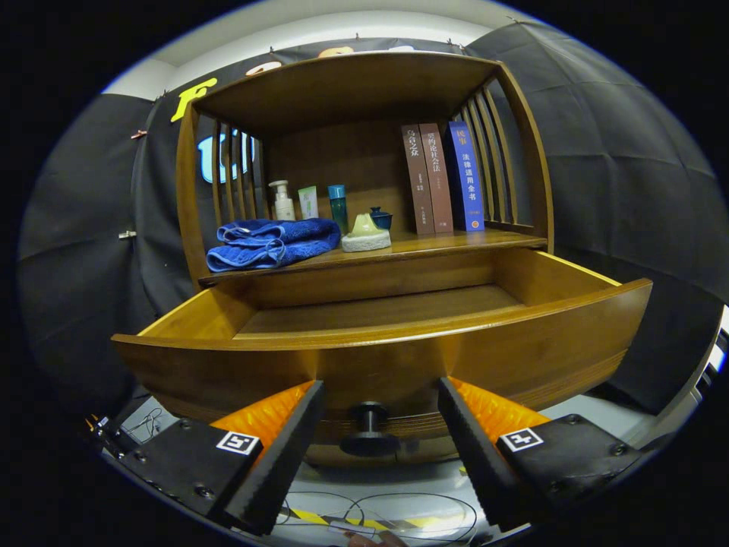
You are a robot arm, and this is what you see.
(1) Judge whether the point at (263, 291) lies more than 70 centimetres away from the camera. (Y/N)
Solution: N.
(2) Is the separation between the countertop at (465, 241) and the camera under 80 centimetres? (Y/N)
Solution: Y.
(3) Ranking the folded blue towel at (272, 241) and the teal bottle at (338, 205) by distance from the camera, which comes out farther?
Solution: The teal bottle.
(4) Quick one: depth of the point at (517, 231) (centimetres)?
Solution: 36 centimetres.
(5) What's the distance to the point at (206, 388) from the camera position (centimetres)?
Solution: 15 centimetres.
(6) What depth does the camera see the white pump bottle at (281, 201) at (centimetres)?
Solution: 56 centimetres.
